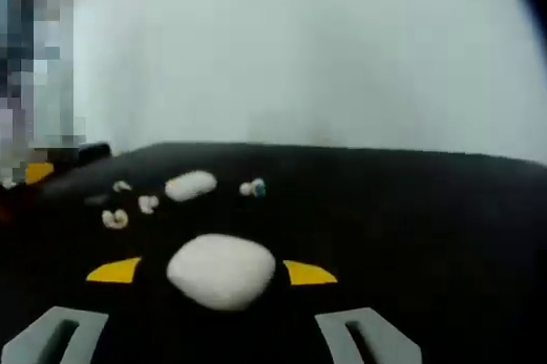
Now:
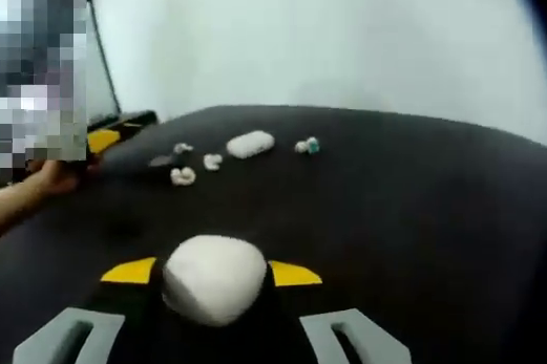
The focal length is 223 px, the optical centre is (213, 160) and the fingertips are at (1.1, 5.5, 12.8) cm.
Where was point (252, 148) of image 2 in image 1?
[191, 190]
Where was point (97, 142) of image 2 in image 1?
[33, 173]
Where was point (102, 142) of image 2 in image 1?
[38, 174]
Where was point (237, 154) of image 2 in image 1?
[175, 197]
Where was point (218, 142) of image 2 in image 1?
[157, 182]
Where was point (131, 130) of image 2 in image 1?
[65, 165]
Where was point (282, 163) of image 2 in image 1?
[225, 206]
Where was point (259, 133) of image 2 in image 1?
[201, 174]
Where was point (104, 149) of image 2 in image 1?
[39, 182]
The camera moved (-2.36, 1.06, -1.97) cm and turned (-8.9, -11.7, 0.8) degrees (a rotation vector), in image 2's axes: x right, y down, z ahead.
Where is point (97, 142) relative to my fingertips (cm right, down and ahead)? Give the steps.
Same point in image 1: (33, 173)
Lens distortion: too large to triangulate
Depth by eye: about 27.4 cm
Right of the camera: about -15.8 cm
Down from the camera: about -2.5 cm
From the fingertips = (right, down, depth) - fingertips = (-15.8, -2.5, 27.4) - (1.1, 5.5, 12.8) = (-16.9, -8.0, 14.6) cm
Would the fingertips close on that exact spot? no
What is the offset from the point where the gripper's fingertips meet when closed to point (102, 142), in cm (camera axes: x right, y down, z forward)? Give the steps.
Same point in image 1: (38, 174)
Lens distortion: too large to triangulate
Depth by eye: about 27.5 cm
Right of the camera: about -15.0 cm
Down from the camera: about -2.5 cm
From the fingertips = (right, down, depth) - fingertips = (-15.0, -2.5, 27.5) - (1.1, 5.5, 12.8) = (-16.1, -8.0, 14.7) cm
Would the fingertips close on that exact spot? no
